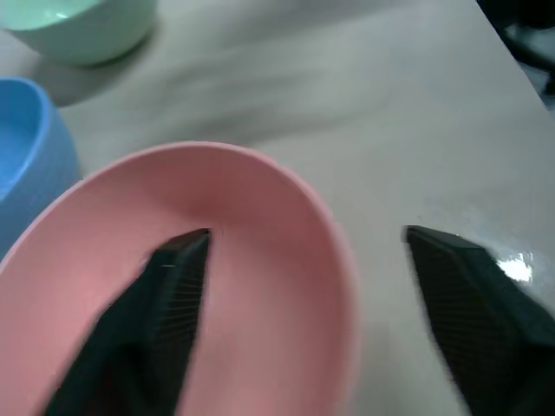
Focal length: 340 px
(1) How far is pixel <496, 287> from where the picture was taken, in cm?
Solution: 6.5cm.
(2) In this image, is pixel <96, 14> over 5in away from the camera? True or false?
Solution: True
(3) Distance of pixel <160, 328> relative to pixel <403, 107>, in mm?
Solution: Around 211mm, point to point.
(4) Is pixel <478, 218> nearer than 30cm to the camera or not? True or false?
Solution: True
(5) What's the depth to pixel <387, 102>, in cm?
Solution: Depth: 22.9cm.
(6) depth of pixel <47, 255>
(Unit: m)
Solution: Roughly 0.166m from the viewpoint.
